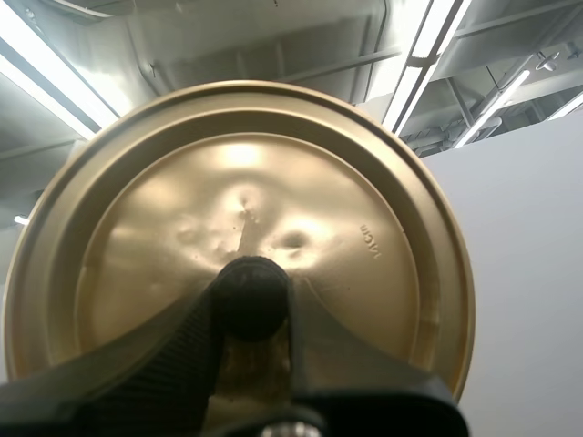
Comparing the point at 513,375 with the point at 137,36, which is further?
the point at 137,36

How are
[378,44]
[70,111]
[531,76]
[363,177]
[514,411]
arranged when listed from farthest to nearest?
[531,76]
[378,44]
[70,111]
[514,411]
[363,177]

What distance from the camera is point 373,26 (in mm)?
2209

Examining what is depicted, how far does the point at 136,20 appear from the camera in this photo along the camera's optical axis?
185.6 centimetres

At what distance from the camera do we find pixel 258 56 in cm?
221.3

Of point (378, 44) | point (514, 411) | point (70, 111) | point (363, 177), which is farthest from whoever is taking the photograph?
point (378, 44)

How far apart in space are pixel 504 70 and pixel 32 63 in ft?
10.930

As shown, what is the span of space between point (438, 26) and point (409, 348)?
2.009m

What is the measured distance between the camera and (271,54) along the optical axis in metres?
2.214

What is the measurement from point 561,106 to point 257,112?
4.060 meters

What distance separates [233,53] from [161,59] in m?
0.425

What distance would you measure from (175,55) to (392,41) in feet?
4.579

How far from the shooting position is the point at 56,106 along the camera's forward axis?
5.959 feet

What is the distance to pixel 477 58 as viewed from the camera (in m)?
2.602

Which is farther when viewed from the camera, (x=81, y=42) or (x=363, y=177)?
(x=81, y=42)

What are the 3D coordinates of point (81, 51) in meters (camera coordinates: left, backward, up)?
(1.199, -1.941, 0.922)

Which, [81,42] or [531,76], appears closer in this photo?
[81,42]

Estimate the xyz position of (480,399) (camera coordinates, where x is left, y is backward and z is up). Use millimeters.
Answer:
(-210, -404, -210)

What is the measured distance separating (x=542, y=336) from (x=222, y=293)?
17.78 inches

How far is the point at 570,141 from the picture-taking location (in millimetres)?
485

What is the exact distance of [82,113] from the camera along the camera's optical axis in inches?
75.62

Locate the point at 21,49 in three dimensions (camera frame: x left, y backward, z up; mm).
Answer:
(1195, -1519, 727)

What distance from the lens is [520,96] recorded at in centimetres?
305.2
